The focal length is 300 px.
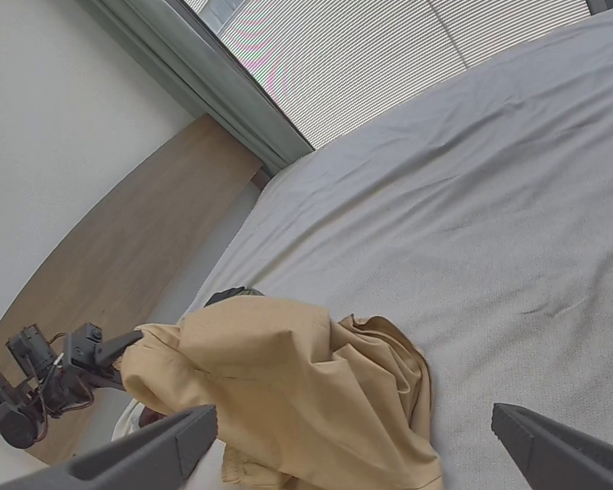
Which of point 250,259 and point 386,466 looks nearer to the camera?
point 386,466

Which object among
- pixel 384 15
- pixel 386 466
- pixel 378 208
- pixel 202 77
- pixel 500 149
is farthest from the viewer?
pixel 202 77

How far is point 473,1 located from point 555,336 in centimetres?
119.5

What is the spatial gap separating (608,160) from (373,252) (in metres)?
0.371

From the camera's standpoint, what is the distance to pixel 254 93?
127.2cm

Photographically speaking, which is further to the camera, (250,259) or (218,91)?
(218,91)

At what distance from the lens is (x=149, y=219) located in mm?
1093

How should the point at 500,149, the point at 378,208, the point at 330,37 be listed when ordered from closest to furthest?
the point at 500,149 → the point at 378,208 → the point at 330,37

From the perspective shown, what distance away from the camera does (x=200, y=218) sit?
1.228 metres

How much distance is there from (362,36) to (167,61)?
87.4 centimetres

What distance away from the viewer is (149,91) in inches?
51.48

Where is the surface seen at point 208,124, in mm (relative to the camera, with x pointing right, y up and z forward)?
(-491, 589, 1397)

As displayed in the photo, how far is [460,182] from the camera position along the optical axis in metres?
0.437

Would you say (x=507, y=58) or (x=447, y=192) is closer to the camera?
(x=447, y=192)

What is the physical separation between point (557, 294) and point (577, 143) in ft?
0.847

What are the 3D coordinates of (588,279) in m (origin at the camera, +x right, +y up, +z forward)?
(0.257, -0.030, 0.197)

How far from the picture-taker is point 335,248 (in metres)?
0.575

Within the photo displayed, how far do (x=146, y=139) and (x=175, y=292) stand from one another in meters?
0.701

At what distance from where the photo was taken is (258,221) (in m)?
1.128

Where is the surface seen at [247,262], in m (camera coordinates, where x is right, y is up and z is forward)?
(-0.178, -0.053, 0.891)

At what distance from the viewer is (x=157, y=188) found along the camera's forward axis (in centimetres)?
115.1

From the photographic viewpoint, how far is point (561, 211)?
265 mm

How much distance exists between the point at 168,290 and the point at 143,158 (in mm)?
584
